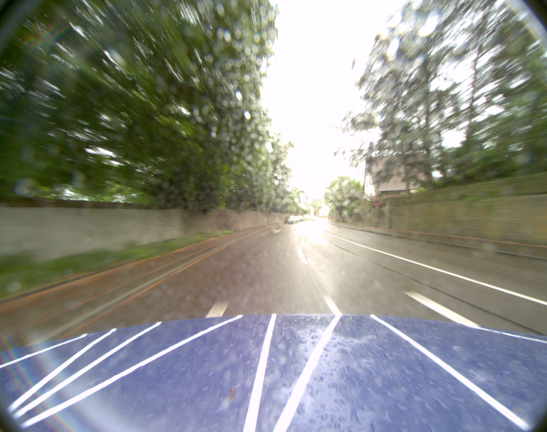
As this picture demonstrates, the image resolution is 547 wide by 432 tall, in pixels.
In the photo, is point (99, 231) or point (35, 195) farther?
point (99, 231)

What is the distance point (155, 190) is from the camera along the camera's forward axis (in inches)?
516

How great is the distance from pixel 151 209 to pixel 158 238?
1.61 metres

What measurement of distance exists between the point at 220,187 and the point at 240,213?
456 inches

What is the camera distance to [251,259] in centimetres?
764

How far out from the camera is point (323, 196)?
135ft

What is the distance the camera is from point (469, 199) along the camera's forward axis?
10.2 m

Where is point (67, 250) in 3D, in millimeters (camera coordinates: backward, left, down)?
(-6696, 7220, 1120)

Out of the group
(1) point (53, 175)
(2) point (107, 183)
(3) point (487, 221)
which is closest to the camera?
(1) point (53, 175)

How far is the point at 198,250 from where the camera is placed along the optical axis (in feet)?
30.6

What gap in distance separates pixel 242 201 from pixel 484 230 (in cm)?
1840

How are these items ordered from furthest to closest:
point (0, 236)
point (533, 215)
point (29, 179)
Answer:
point (533, 215), point (0, 236), point (29, 179)

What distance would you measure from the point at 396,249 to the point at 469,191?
548 cm

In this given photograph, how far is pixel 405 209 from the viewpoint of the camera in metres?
15.0

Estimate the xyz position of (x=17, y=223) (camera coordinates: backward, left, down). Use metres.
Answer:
(-5.59, 7.48, 0.15)

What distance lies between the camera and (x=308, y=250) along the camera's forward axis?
8.92m

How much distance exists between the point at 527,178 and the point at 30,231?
700 inches

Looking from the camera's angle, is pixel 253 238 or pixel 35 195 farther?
pixel 253 238

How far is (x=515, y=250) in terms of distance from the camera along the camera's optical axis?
308 inches

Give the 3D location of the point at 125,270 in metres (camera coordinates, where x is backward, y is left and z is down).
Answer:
(-6.21, 4.81, 1.68)

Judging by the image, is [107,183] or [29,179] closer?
[29,179]

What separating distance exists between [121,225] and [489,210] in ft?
55.7

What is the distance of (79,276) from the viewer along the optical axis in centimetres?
518
